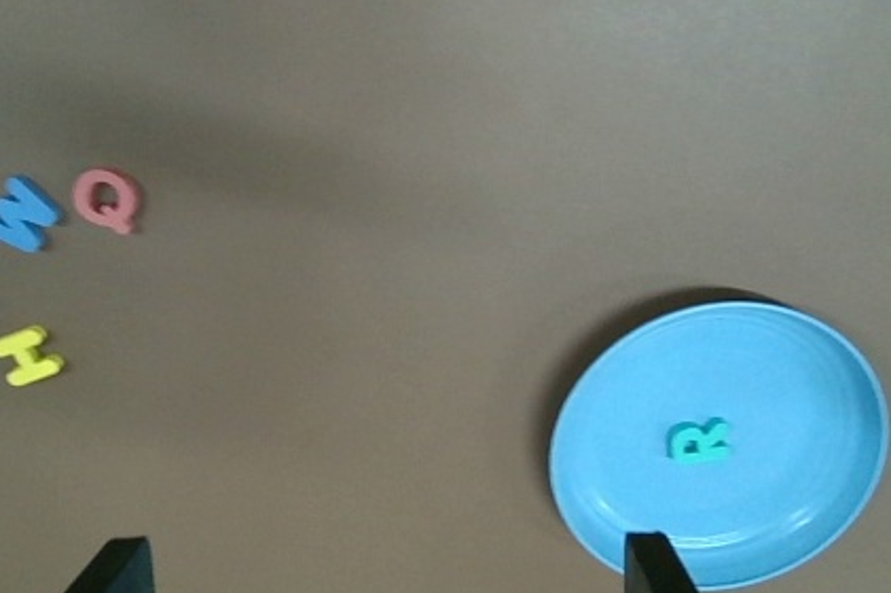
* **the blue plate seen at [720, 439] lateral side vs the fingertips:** Right
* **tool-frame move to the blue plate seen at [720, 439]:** Right by 18.1 cm; down by 9.4 cm; forward by 32.1 cm
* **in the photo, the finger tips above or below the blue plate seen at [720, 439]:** Below
